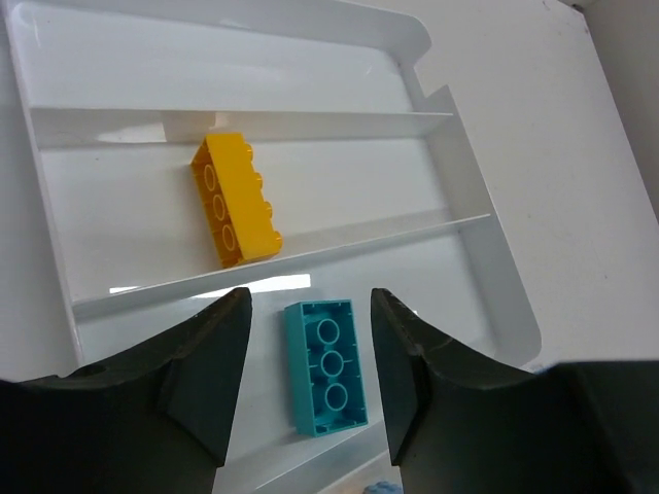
**Horizontal alignment with the white tray at pixel [374, 185] requires moving which way, left or right?**
Right

**Is the white tray at pixel [374, 185] beyond where the jaws end up after a 6 cm advance along their pointing direction? True or false?**
True

**Say whether the teal lego brick at pixel [323, 354] is less than 3 cm from the pincer tips. True or false?**
False

